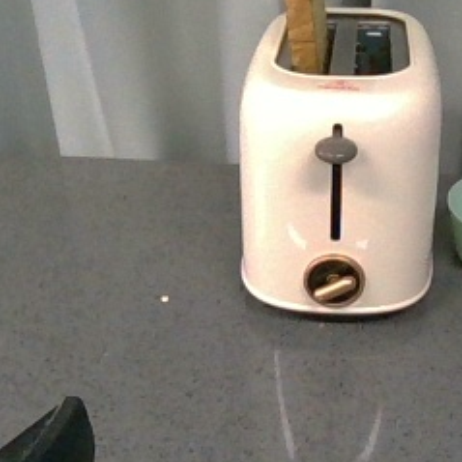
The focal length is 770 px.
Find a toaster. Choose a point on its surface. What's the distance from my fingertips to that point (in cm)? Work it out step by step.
Where the fingertips would meet: at (391, 430), depth: about 10.2 cm
Toaster: at (339, 145), depth: about 44.5 cm
Forward = object depth - fingertip depth = 44.5 - 10.2 = 34.3 cm
Right of the fingertips: about 0.0 cm
Down from the fingertips: about -9.2 cm
Distance = sqrt(forward^2 + right^2 + down^2) = sqrt(34.3^2 + 0.0^2 + (-9.2)^2) = 35.5 cm
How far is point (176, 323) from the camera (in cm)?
53.6
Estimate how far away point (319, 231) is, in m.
0.49
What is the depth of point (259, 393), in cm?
47.3
